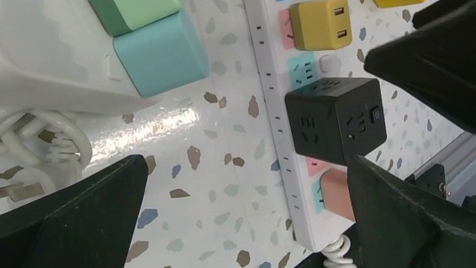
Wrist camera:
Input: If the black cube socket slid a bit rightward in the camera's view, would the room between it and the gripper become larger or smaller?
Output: larger
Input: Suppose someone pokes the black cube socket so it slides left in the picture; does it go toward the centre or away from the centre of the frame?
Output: toward the centre
